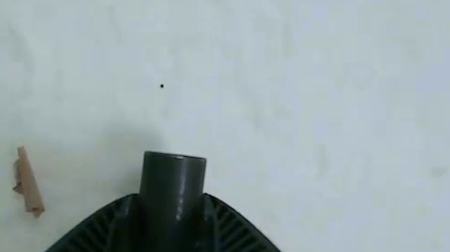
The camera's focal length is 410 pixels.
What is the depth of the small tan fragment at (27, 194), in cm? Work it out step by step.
True span ≈ 1.9 cm
Edges: (16, 160), (35, 217)
Span in pixels = √((35 − 16)² + (217 − 160)²) = 60 px
Depth = focal length × true span / span in pixels = 410 × 1.9 / 60 = 13.0 cm
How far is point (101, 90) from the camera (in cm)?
12.9
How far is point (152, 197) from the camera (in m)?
0.116
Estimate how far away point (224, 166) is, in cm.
13.5
